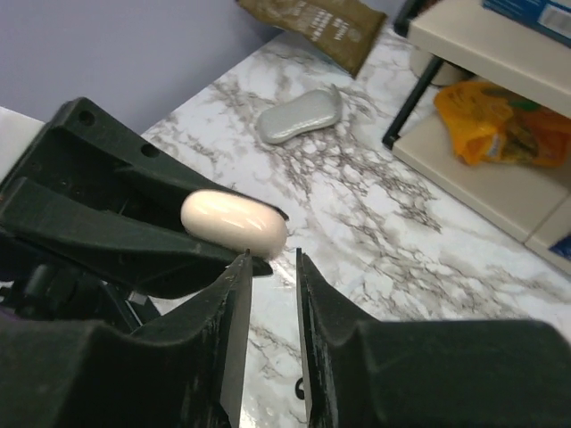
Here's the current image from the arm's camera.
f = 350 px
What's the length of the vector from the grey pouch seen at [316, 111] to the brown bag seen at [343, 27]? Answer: The brown bag seen at [343, 27] lies at a distance from the grey pouch seen at [316, 111] of about 188 millimeters.
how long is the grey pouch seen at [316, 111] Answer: Lengthwise, the grey pouch seen at [316, 111] comes in at around 162 millimeters.
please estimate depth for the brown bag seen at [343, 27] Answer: The depth of the brown bag seen at [343, 27] is 670 millimeters.
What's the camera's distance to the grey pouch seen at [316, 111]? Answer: In this image, the depth of the grey pouch seen at [316, 111] is roughly 632 millimeters.
